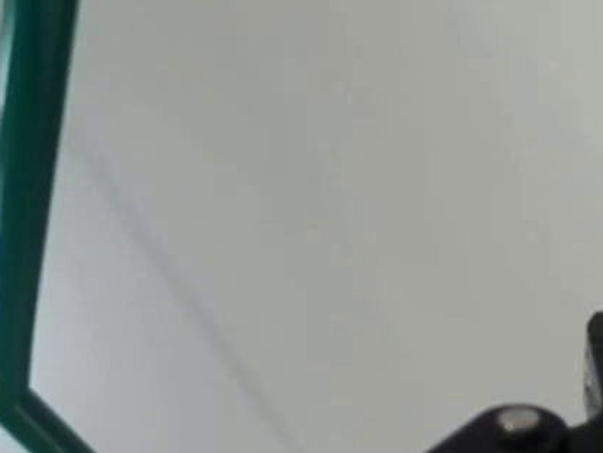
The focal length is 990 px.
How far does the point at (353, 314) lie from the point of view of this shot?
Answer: around 51.4 cm
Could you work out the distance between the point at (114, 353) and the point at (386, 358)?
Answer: around 18.5 cm
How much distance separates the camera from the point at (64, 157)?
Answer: around 56.9 cm
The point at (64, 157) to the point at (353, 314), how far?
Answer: around 18.1 cm
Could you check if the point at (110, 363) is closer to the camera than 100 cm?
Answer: yep
